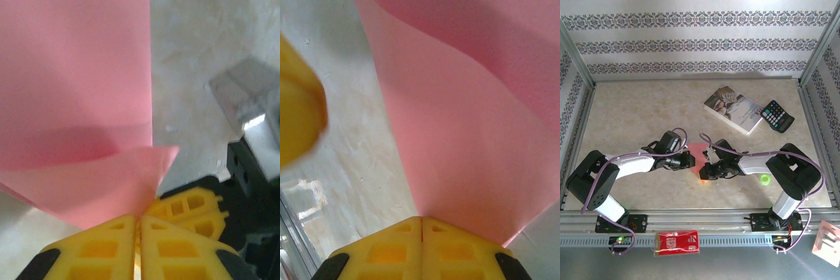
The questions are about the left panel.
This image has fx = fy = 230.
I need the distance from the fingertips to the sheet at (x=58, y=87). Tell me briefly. About 6.9 cm from the sheet at (x=58, y=87).
